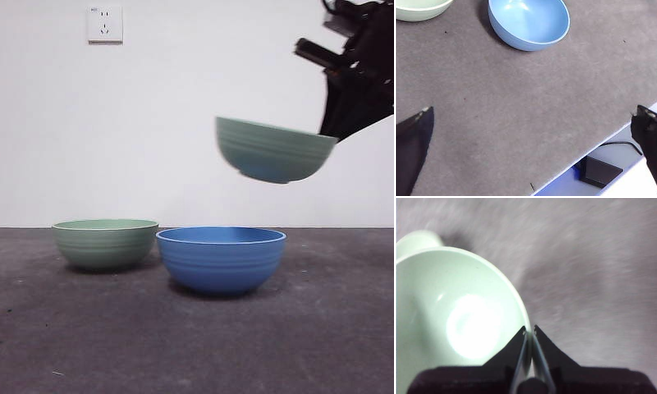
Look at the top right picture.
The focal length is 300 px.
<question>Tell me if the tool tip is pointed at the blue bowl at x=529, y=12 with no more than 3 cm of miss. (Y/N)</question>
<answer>N</answer>
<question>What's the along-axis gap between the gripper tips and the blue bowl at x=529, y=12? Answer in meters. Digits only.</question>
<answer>0.412</answer>
